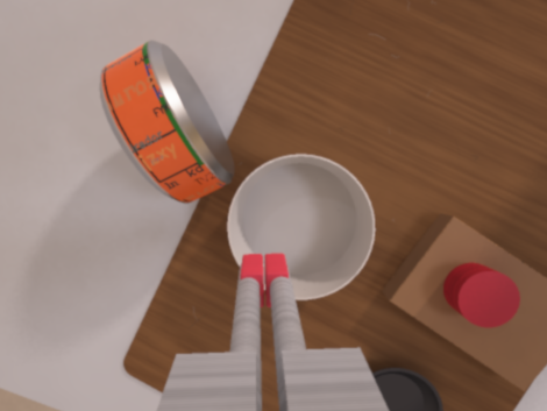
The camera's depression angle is 84 degrees.
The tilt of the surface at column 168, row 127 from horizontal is 17 degrees.
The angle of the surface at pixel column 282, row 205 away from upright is 90 degrees.
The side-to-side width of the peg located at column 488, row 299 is 1.3 in.
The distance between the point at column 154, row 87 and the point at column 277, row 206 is 4.4 in.
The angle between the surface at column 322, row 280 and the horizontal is 87 degrees.
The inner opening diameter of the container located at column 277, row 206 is 3.2 in.
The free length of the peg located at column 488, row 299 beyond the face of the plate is 0.7 in.
